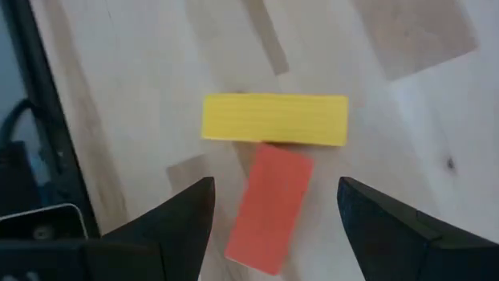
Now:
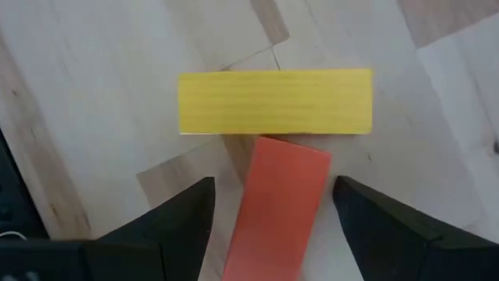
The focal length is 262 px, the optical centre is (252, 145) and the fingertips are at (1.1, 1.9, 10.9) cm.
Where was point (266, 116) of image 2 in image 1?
[267, 128]
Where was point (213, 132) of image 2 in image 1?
[227, 139]
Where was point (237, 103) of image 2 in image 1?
[245, 116]
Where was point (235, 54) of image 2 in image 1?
[247, 81]
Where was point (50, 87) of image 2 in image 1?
[107, 98]
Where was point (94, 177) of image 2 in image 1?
[133, 169]
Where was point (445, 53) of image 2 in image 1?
[411, 88]
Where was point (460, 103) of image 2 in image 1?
[421, 127]
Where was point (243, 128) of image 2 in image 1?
[249, 137]
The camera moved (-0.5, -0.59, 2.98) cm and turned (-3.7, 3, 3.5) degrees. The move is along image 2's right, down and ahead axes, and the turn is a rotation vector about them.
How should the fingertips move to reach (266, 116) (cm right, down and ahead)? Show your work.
In image 1: (267, 128)
Lens distortion: small
With the camera's turn undone = (267, 128) rotated by (3.7, -3, -3.5) degrees = (252, 110)
Parallax in x = 252 - 266 = -14 px
Pixels from centre = 252 - 252 = 0 px
Depth = (focal length * move right - pixels from centre * move ahead) / parallax = (262 * (-0.5) - 0 * 2.98) / (-14) = (-131 - 0) / (-14) = -131 / (-14) = 9.4 cm
Right of the camera = (x - centre x) * depth / focal length = (266 - 252) * 9.4 / 262 = 0.5 cm
Down from the camera = (y - centre y) * depth / focal length = (116 - 145) * 9.4 / 262 = -1.0 cm
From the fingertips = (right, down, depth) - fingertips = (0.5, -1.0, 9.4) - (1.1, 1.9, 10.9) = (-0.6, -2.9, -1.5) cm
Would the fingertips close on that exact spot? no
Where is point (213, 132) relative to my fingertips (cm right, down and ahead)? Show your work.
In image 1: (227, 139)
Lens distortion: small
With the camera's turn undone = (227, 139) rotated by (3.7, -3, -3.5) degrees = (212, 124)
Parallax in y = 124 - 132 = -8 px, too small to triangulate
Estimated depth: about 9.1 cm
Right of the camera = (x - centre x) * depth / focal length = (213 - 252) * 9.1 / 262 = -1.4 cm
Down from the camera = (y - centre y) * depth / focal length = (132 - 145) * 9.1 / 262 = -0.5 cm
From the fingertips = (right, down, depth) - fingertips = (-1.4, -0.5, 9.1) - (1.1, 1.9, 10.9) = (-2.5, -2.4, -1.8) cm
Would the fingertips close on that exact spot? no
